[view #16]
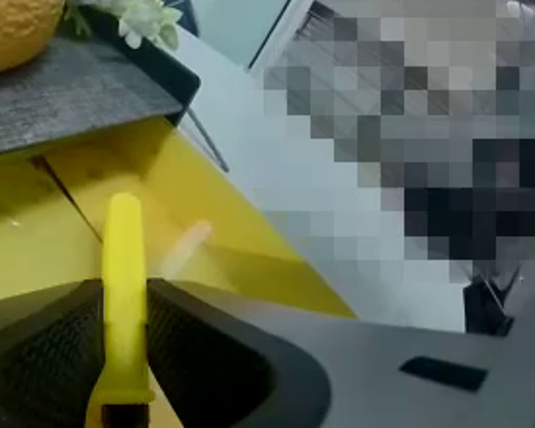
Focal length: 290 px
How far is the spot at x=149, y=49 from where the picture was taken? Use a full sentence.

The camera sees the spot at x=149, y=49 at a depth of 132mm.

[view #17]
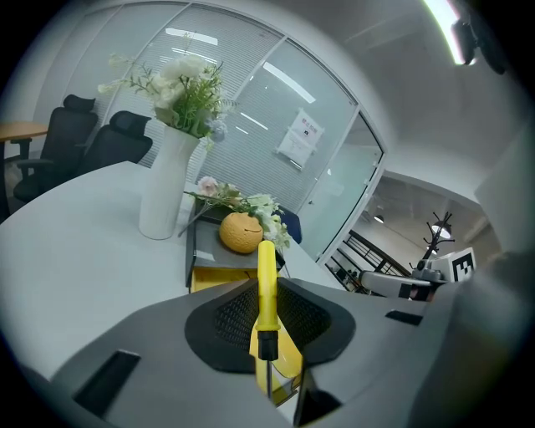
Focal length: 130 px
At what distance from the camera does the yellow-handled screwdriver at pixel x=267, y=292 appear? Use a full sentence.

The yellow-handled screwdriver at pixel x=267, y=292 appears at a camera distance of 108mm.

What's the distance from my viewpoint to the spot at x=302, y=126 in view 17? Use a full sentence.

From the lens, the spot at x=302, y=126 in view 17 is about 1019mm away.

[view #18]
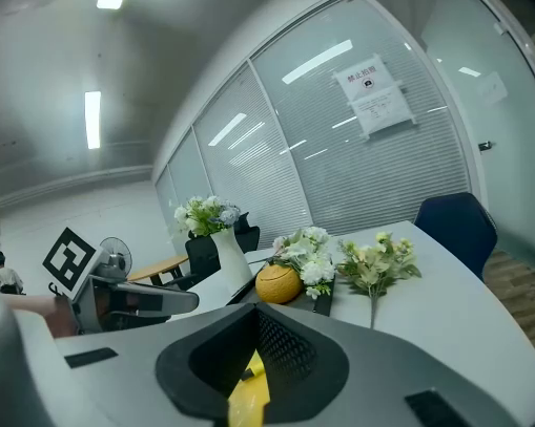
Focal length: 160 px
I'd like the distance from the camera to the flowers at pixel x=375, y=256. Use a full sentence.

Judging by eye, the flowers at pixel x=375, y=256 are 326mm from the camera.

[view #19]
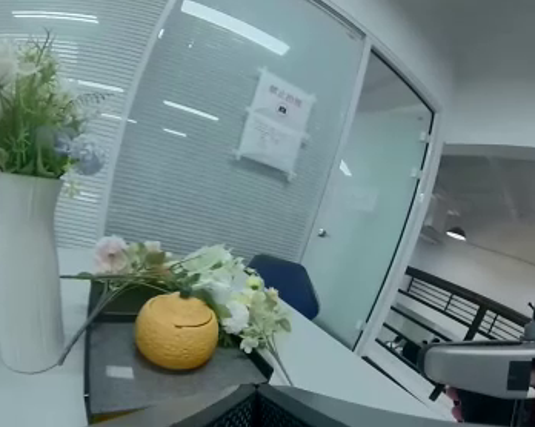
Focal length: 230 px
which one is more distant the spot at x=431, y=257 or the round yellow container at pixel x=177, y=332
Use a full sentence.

Of the spot at x=431, y=257 and the round yellow container at pixel x=177, y=332, the one with the larger depth is the spot at x=431, y=257.

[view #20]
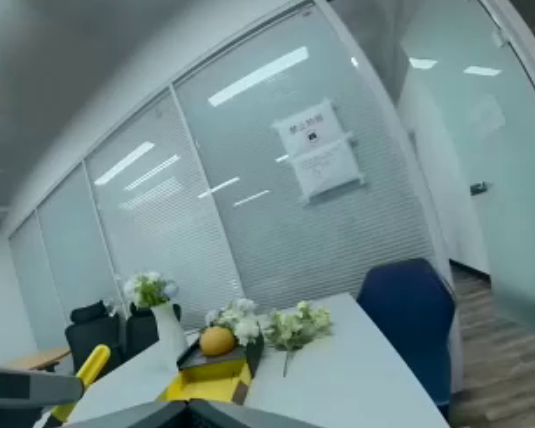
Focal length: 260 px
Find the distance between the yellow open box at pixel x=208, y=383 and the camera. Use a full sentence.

From where the picture was taken, the yellow open box at pixel x=208, y=383 is about 580mm away.

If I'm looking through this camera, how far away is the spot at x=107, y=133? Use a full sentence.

The spot at x=107, y=133 is at a depth of 1978mm.

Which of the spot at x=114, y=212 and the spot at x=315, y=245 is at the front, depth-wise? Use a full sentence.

Between the spot at x=114, y=212 and the spot at x=315, y=245, the one that comes first in depth is the spot at x=315, y=245.

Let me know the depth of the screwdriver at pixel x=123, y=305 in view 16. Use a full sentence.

The range from the camera to the screwdriver at pixel x=123, y=305 in view 16 is 104mm.

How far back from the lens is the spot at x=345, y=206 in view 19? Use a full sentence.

The spot at x=345, y=206 in view 19 sits 2166mm from the camera.

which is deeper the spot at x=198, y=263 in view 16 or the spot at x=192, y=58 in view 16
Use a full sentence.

Of the spot at x=198, y=263 in view 16 and the spot at x=192, y=58 in view 16, the more distant from the viewpoint is the spot at x=192, y=58 in view 16.

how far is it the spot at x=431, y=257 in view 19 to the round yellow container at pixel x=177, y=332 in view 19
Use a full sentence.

Measured point to point, the spot at x=431, y=257 in view 19 and the round yellow container at pixel x=177, y=332 in view 19 are 4706mm apart.

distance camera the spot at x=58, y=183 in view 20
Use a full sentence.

Seen from the camera, the spot at x=58, y=183 in view 20 lies at a depth of 2218mm.

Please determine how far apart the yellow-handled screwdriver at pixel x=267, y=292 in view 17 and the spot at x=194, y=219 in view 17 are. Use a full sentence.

Measured in 3D, the distance from the yellow-handled screwdriver at pixel x=267, y=292 in view 17 to the spot at x=194, y=219 in view 17 is 214mm.

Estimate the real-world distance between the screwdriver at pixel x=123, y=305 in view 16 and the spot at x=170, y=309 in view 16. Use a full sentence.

From the screwdriver at pixel x=123, y=305 in view 16 to the spot at x=170, y=309 in view 16 it is 23mm.

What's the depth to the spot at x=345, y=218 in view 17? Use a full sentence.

The distance from the camera to the spot at x=345, y=218 in view 17 is 1786mm.

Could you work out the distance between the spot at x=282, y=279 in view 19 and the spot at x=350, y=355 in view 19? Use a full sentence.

As the crow flies, the spot at x=282, y=279 in view 19 to the spot at x=350, y=355 in view 19 is 587mm.

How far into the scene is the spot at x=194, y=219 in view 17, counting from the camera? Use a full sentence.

From where the picture was taken, the spot at x=194, y=219 in view 17 is about 244mm away.

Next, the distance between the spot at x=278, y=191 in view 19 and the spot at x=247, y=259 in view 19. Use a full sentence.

Going straight from the spot at x=278, y=191 in view 19 to the spot at x=247, y=259 in view 19 covers 406mm.

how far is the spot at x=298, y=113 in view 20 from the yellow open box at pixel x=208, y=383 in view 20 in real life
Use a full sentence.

In the real scene, the yellow open box at pixel x=208, y=383 in view 20 and the spot at x=298, y=113 in view 20 are separated by 1441mm, point to point.

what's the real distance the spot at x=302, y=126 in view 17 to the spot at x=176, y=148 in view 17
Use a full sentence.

Between the spot at x=302, y=126 in view 17 and the spot at x=176, y=148 in view 17, the distance is 1206mm.

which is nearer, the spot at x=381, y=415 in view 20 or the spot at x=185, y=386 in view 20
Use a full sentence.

When the spot at x=381, y=415 in view 20 and the spot at x=185, y=386 in view 20 are compared by distance to the camera, the closer is the spot at x=381, y=415 in view 20.

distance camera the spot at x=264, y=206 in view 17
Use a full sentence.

The estimated depth of the spot at x=264, y=206 in view 17 from the camera is 319mm.

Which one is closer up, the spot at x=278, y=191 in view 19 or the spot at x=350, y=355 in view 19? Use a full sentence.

Between the spot at x=278, y=191 in view 19 and the spot at x=350, y=355 in view 19, the one closer to the camera is the spot at x=350, y=355 in view 19.

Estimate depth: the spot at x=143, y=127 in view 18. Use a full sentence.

Measured from the camera, the spot at x=143, y=127 in view 18 is 2552mm away.

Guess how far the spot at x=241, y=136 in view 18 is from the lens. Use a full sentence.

Relative to the camera, the spot at x=241, y=136 in view 18 sits at a depth of 1446mm.

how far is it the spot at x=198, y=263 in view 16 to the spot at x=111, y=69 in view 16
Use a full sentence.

The Euclidean distance from the spot at x=198, y=263 in view 16 to the spot at x=111, y=69 in view 16 measures 116mm.

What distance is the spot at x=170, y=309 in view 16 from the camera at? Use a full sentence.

Relative to the camera, the spot at x=170, y=309 in view 16 sits at a depth of 97mm.

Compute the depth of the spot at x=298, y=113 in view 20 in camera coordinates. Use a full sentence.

The camera's distance to the spot at x=298, y=113 in view 20 comes out to 1555mm.

